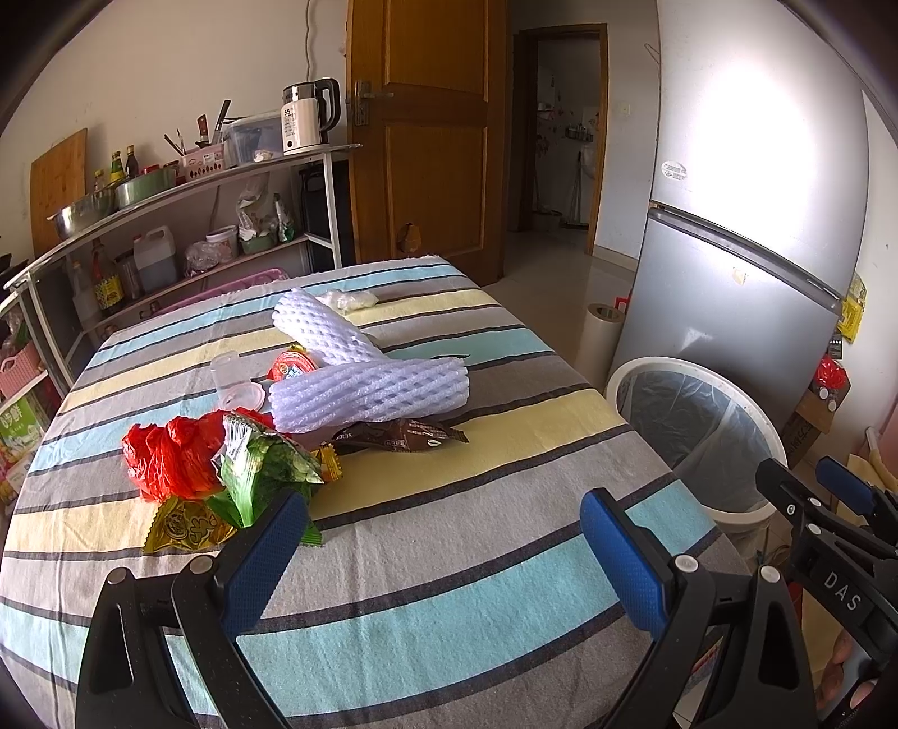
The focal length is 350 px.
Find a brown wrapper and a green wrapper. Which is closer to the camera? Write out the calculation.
Brown wrapper: at (402, 436), depth: about 20.5 cm
Green wrapper: at (264, 477), depth: about 13.4 cm
Depths: 13.4 < 20.5
Answer: green wrapper
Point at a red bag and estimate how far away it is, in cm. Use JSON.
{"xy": [169, 457], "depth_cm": 14.2}
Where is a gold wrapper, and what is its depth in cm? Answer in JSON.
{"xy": [186, 525], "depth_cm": 13.2}
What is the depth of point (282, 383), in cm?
17.6
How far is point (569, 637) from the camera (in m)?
0.119
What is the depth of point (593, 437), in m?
0.218
